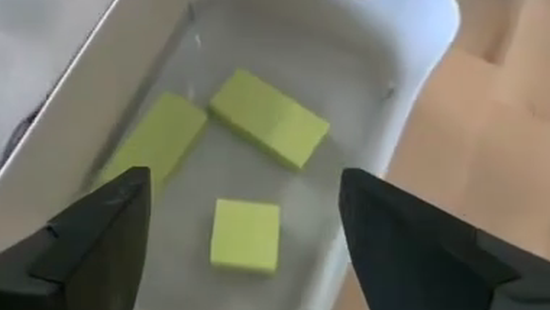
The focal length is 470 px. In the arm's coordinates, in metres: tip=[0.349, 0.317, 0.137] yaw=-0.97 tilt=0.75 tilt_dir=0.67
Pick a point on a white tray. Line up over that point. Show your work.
White tray: at (213, 13)
Going straight down, the gripper lands at: (252, 248)
Gap right in the picture: about -0.019 m
Gap up in the picture: about 0.140 m
Picture right, in the arm's axes = (cos(yaw), sin(yaw)) = (cos(-0.97), sin(-0.97)) = (0.565, -0.825)
Picture up, in the arm's axes = (-sin(yaw), cos(yaw)) = (0.825, 0.565)
Move = gap right * picture right + gap up * picture up = -0.019 * (0.565, -0.825) + 0.140 * (0.825, 0.565) = (0.105, 0.095) m
Goal = tip + move = (0.349, 0.317) + (0.105, 0.095) = (0.454, 0.412) m
Length of the move = sqrt(0.105^2 + 0.095^2) = 0.142 m
Lined up already (within 0.02 m)? 0.142 >= 0.02, so no
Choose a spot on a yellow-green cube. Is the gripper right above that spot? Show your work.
Yellow-green cube: at (252, 106)
Going straight down, the gripper lands at: (252, 248)
Gap right in the picture: about 0.002 m
Gap up in the picture: about 0.076 m
Picture right, in the arm's axes = (cos(yaw), sin(yaw)) = (cos(-0.97), sin(-0.97)) = (0.565, -0.825)
Picture up, in the arm's axes = (-sin(yaw), cos(yaw)) = (0.825, 0.565)
Move = gap right * picture right + gap up * picture up = 0.002 * (0.565, -0.825) + 0.076 * (0.825, 0.565) = (0.064, 0.041) m
Goal = tip + move = (0.349, 0.317) + (0.064, 0.041) = (0.413, 0.358) m
Length of the move = sqrt(0.064^2 + 0.041^2) = 0.076 m
Lined up (within 0.02 m)? 0.076 >= 0.02, so no
